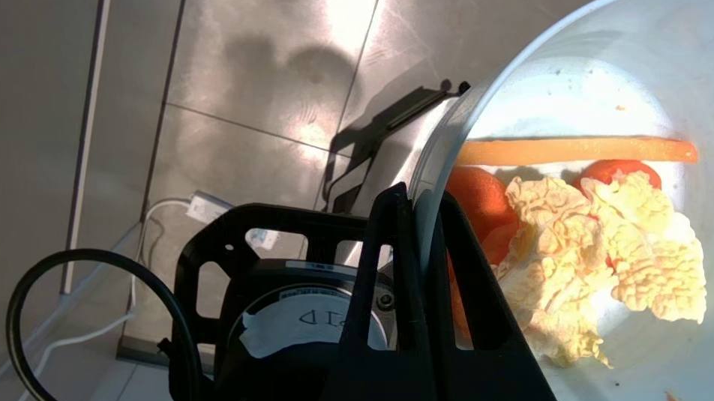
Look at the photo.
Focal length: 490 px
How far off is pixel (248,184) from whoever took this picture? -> 44.8 inches.
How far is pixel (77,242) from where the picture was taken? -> 28.8 inches.
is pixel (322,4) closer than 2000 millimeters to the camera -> Yes.
